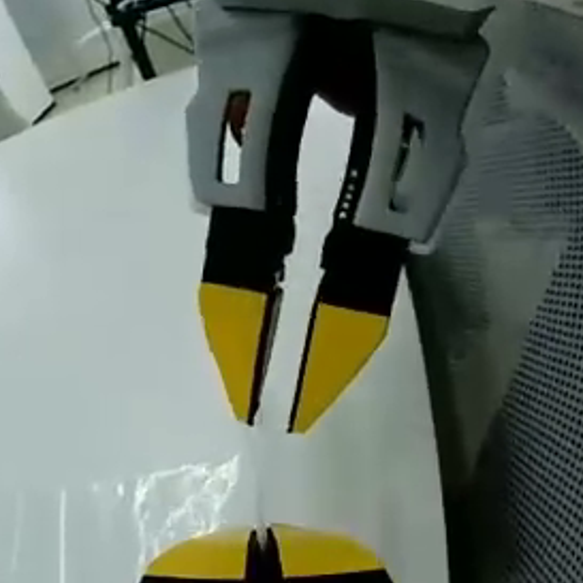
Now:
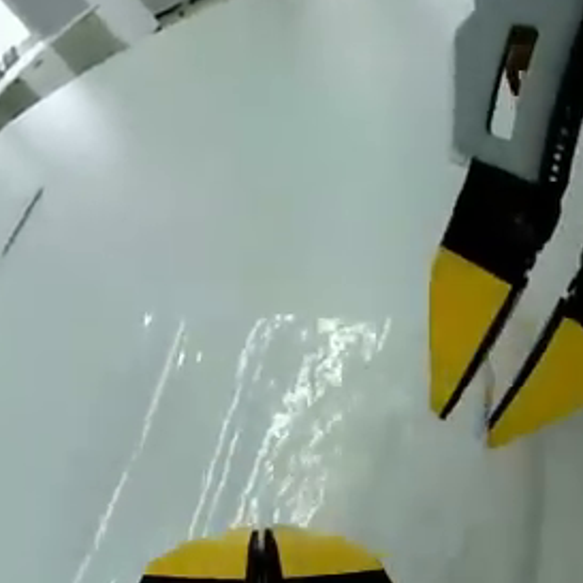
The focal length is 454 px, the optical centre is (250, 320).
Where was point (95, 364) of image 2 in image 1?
out of view
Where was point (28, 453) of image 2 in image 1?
out of view
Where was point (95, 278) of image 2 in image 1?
out of view
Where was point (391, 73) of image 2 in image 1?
hidden
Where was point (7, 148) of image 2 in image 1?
out of view
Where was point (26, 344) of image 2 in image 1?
out of view
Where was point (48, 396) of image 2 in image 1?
out of view
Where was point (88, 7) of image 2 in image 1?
out of view
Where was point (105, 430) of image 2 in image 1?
out of view
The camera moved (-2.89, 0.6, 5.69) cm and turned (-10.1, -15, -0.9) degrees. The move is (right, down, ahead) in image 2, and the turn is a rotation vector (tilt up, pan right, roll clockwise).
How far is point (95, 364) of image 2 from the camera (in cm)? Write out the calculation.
Match in image 1: out of view, so can't triangulate
Depth ≈ 28.6 cm
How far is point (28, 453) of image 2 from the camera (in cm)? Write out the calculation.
Match in image 1: out of view, so can't triangulate
Depth ≈ 27.4 cm
